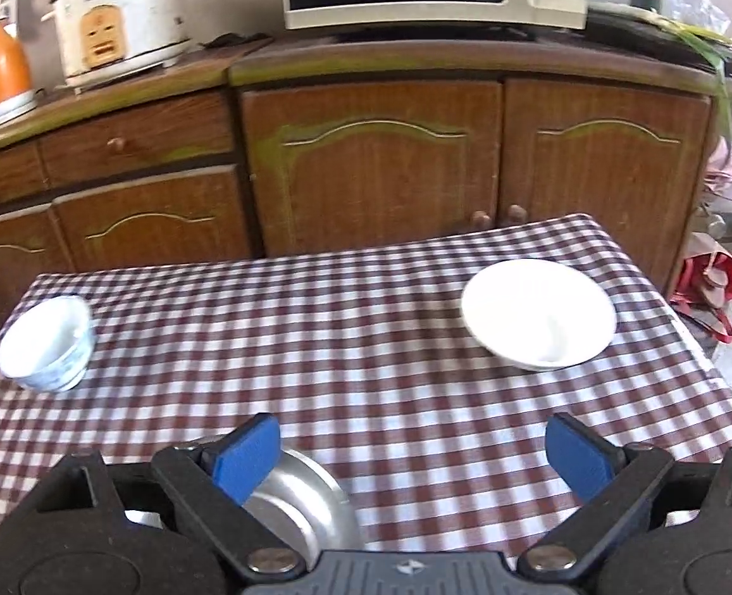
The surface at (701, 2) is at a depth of 71.6 cm.
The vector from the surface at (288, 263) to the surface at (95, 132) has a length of 39.8 cm.
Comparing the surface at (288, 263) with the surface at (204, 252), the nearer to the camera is the surface at (288, 263).
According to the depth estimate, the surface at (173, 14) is 69.8 cm from the camera.
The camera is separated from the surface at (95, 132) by 63.0 cm.
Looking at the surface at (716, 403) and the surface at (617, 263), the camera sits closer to the surface at (716, 403).
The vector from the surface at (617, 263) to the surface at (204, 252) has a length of 63.9 cm.
